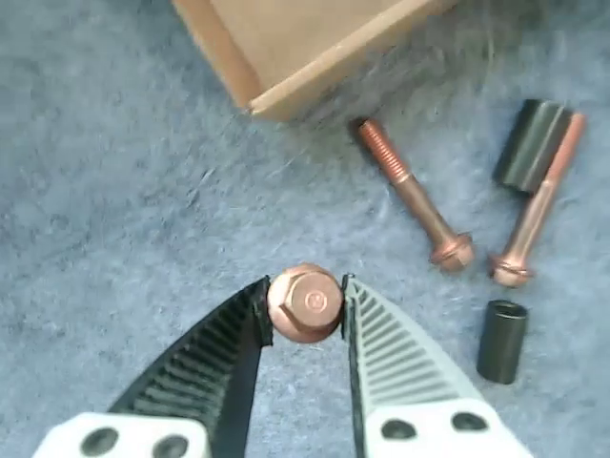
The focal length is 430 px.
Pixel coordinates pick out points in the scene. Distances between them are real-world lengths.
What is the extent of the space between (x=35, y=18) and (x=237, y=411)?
0.19m

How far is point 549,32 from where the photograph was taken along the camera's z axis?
16.7 cm

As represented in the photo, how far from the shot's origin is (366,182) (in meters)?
0.19

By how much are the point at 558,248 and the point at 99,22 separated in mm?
221

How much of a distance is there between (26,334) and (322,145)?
19.1 cm

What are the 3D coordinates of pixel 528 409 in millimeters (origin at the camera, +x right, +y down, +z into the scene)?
(108, 88, 209)

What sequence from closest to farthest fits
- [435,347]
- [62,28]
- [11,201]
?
[435,347] → [62,28] → [11,201]

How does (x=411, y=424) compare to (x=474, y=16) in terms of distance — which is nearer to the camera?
(x=411, y=424)

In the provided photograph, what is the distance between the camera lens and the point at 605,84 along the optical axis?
0.17m

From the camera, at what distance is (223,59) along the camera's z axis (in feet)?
0.47

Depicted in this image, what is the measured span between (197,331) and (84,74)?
0.488 ft

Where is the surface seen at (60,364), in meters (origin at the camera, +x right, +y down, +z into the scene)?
(-0.135, 0.075, 0.237)

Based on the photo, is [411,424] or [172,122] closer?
[411,424]

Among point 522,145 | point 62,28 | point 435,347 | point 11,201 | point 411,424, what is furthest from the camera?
point 11,201

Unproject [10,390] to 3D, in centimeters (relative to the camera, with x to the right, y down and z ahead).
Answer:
(-17.0, 9.4, 24.7)

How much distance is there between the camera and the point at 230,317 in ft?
0.36

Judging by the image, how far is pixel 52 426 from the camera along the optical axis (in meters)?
0.25

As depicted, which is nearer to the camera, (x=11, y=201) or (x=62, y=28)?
(x=62, y=28)

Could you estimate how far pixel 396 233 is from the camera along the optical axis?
195 mm

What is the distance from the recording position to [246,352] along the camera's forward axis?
0.10 m

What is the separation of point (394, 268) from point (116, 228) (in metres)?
0.14

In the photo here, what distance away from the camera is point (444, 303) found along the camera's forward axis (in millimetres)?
201

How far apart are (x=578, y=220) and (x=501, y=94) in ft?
0.21
